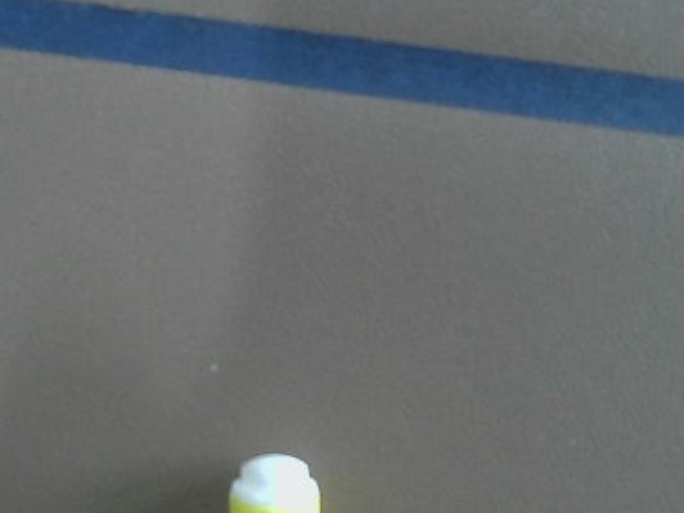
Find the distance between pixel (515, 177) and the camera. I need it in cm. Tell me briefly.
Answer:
Pixel (515, 177) appears at a camera distance of 16.0 centimetres.
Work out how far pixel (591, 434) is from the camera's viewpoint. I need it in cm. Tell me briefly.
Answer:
Looking through the camera, pixel (591, 434) is about 16.2 centimetres away.
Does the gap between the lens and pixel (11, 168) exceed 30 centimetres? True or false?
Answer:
False
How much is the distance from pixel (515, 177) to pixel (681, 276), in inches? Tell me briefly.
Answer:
Measured in 3D, the distance from pixel (515, 177) to pixel (681, 276) is 1.4 inches.
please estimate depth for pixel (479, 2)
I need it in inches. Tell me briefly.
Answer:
The depth of pixel (479, 2) is 6.3 inches.
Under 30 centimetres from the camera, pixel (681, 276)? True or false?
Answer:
True
